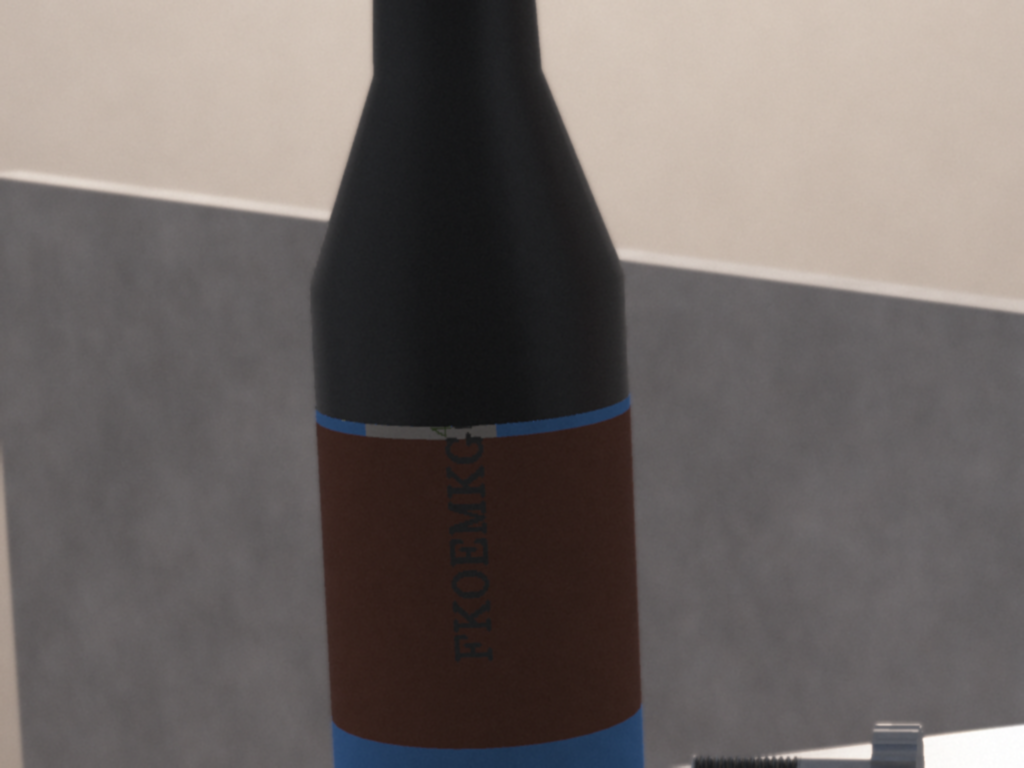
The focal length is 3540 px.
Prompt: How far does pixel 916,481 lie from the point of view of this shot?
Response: About 3.9 feet

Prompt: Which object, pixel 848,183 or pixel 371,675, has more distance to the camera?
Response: Pixel 848,183

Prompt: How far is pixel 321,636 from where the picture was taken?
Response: About 5.0 feet

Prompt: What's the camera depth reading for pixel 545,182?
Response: About 2.1 feet

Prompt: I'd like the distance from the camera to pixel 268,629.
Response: About 5.2 feet

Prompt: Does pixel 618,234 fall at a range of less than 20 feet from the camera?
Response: Yep

